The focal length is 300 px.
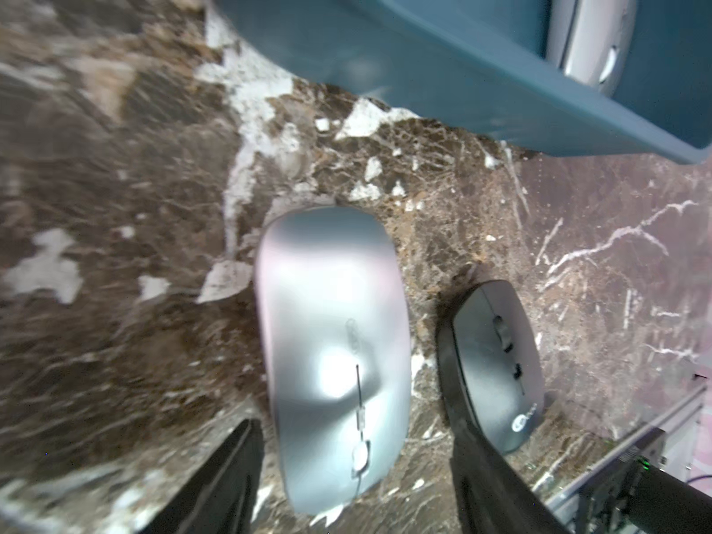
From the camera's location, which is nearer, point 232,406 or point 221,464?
point 221,464

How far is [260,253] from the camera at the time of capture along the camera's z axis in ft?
0.314

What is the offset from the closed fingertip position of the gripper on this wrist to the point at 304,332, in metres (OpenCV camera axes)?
(-0.017, -0.030, 0.001)

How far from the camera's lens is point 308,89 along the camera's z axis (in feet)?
0.355

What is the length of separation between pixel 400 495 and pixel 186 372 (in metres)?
0.131

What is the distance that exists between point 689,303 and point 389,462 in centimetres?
48.8

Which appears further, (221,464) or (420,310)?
(420,310)

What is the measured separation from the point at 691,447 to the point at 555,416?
17.61 inches

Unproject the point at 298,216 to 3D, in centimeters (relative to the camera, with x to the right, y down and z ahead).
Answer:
(-2.0, -1.6, 10.3)

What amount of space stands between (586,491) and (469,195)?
1.022 feet

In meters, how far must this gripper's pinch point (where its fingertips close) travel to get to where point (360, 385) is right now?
0.015

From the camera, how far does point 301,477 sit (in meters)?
0.098

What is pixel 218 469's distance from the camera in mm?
71

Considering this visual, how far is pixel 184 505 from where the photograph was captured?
6.1 centimetres

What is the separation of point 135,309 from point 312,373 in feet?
0.188

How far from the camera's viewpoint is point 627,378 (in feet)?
1.011

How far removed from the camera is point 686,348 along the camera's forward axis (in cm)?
40.2

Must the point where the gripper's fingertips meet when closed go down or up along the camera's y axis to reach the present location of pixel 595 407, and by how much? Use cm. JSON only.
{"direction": "down", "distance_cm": 7.2}

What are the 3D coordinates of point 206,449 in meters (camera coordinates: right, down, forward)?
(-0.054, 0.062, 0.108)

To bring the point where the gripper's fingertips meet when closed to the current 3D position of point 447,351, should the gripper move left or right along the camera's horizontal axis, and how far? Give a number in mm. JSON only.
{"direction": "right", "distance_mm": 45}

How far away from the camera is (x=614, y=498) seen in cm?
30.7

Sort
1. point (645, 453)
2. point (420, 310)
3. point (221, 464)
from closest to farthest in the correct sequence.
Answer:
point (221, 464), point (420, 310), point (645, 453)

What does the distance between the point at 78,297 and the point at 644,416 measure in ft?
1.707

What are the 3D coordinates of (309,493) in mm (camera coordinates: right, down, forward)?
(-16, 71, 100)

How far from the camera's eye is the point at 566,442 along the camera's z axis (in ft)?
0.843

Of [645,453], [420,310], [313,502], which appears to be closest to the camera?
[313,502]

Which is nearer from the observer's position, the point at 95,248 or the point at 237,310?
the point at 95,248
